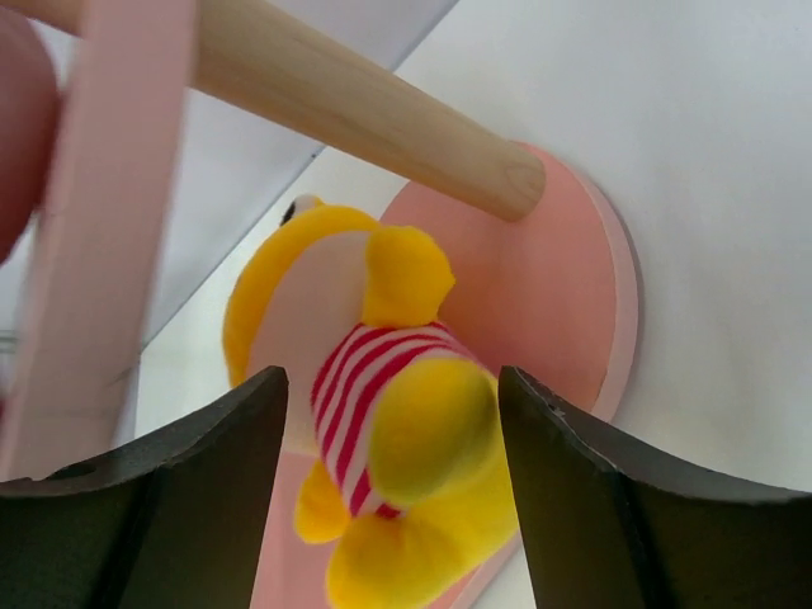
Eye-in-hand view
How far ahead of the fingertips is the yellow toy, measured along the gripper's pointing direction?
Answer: 3.1 cm
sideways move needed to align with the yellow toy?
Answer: 2.0 cm left
